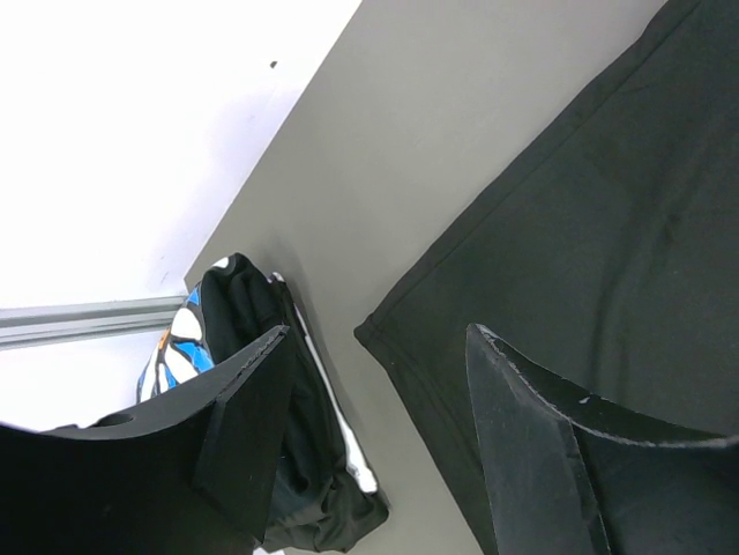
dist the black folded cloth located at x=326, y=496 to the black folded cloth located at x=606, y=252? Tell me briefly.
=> Approximately 242 mm.
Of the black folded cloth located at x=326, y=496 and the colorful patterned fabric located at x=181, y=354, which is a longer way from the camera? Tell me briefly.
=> the colorful patterned fabric
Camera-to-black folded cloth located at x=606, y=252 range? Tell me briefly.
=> About 224 mm from the camera.
